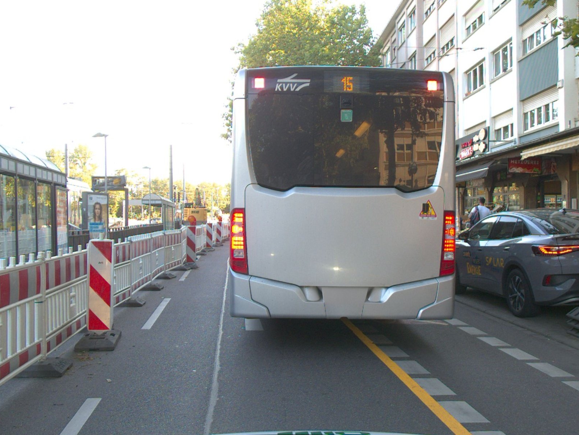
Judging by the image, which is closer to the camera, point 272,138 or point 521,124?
point 272,138

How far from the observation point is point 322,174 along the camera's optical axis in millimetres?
6277

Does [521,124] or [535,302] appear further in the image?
[521,124]

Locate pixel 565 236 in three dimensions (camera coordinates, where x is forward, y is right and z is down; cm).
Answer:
(834, 395, 26)

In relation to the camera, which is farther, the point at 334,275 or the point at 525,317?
the point at 525,317

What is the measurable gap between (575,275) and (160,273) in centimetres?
880

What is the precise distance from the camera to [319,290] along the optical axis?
20.7 feet

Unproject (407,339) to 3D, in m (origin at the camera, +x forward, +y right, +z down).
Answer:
(6.57, 1.32, 1.31)

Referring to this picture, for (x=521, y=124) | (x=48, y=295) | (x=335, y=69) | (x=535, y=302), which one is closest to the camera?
(x=48, y=295)

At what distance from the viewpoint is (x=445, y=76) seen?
20.9 feet

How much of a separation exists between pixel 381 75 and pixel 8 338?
4315 mm

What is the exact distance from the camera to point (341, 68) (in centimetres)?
633

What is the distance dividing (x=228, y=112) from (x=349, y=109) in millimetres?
39035

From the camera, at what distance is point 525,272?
9.00m

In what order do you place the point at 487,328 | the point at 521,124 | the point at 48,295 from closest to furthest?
the point at 48,295 → the point at 487,328 → the point at 521,124

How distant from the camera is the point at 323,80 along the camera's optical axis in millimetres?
6251

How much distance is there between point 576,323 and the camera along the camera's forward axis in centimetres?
770

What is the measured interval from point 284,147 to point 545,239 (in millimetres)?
4584

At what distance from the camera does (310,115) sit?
630 centimetres

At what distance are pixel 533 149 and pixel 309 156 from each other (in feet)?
44.3

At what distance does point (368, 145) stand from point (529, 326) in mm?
4051

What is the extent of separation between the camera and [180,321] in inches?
332

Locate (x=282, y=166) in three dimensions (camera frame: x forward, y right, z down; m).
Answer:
(6.28, -0.07, -0.53)
